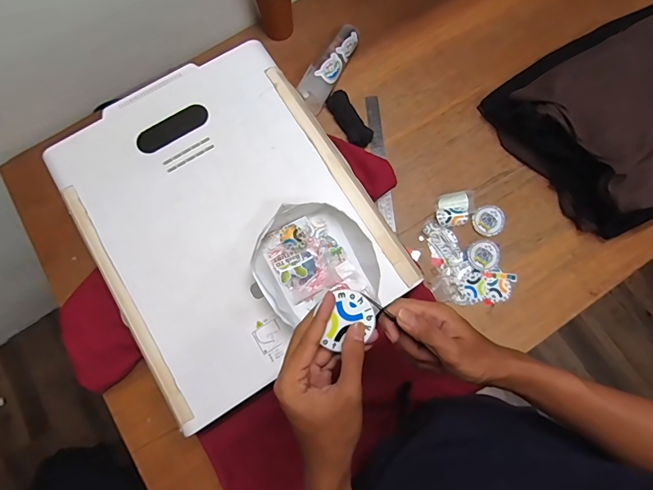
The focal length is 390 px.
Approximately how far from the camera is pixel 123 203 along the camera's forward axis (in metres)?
0.622

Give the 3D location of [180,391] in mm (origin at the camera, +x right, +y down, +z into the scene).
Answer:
(-203, 205, 556)

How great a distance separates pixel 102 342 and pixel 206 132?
42.3cm

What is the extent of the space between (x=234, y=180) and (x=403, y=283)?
307 millimetres

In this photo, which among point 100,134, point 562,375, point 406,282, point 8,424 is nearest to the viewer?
point 562,375

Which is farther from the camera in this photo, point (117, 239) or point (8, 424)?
point (8, 424)

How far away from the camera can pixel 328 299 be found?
366 millimetres

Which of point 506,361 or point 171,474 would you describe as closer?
point 506,361

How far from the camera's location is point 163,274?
0.594 m

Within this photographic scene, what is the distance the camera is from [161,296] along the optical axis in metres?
0.588

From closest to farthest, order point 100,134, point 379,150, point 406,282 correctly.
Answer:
1. point 406,282
2. point 100,134
3. point 379,150

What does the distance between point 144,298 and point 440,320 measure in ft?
1.411

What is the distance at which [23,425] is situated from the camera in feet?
5.008

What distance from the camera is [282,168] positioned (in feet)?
2.046

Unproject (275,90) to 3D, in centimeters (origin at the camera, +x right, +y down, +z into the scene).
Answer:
(-8.3, -25.5, 65.2)

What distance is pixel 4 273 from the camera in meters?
1.639

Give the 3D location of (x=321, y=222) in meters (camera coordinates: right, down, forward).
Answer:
(-0.007, -0.034, 0.591)

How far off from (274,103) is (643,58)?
71.2 centimetres

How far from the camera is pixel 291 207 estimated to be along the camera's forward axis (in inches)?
21.85

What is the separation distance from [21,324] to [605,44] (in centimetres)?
211.1

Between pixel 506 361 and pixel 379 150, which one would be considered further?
pixel 379 150

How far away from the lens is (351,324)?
0.374 metres

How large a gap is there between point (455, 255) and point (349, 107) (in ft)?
1.232
